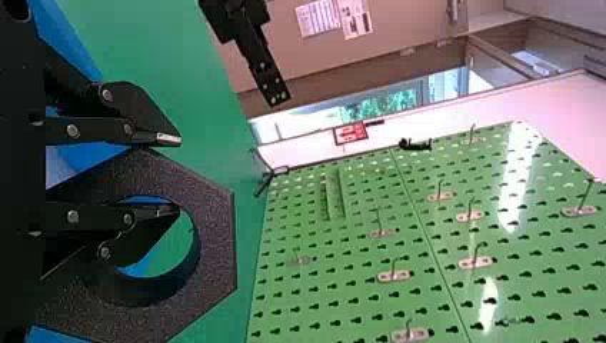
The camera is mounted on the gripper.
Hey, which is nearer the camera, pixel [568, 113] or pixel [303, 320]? pixel [303, 320]
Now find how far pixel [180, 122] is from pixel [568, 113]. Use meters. 1.53 m
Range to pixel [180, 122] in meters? 0.71 m
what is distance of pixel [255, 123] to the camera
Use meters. 2.76 m
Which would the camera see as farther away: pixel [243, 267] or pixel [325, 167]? pixel [325, 167]
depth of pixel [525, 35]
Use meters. 2.28 m
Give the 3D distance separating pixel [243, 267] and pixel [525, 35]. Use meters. 2.66 m
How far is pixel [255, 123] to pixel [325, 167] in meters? 1.67 m
